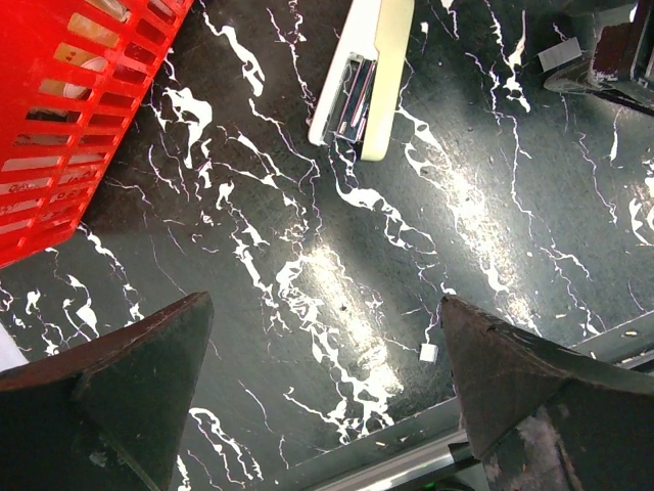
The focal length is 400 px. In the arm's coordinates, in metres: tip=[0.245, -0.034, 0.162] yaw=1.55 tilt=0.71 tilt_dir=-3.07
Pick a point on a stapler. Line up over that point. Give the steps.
Stapler: at (371, 50)
Spot straight below the gripper: (340, 243)
Offset right in the picture ≈ 0.018 m
Offset up in the picture ≈ 0.127 m
Picture right, in the arm's axes = (cos(yaw), sin(yaw)) = (cos(1.55), sin(1.55)) = (0.021, 1.000)
Picture up, in the arm's axes = (-sin(yaw), cos(yaw)) = (-1.000, 0.021)
Move = offset right * picture right + offset up * picture up = 0.018 * (0.021, 1.000) + 0.127 * (-1.000, 0.021) = (-0.127, 0.021) m
Goal = tip + move = (0.245, -0.034) + (-0.127, 0.021) = (0.118, -0.013) m
Length of the move = sqrt((-0.127)^2 + 0.021^2) = 0.129 m
Lined up already (within 0.02 m)? 0.129 >= 0.02, so no
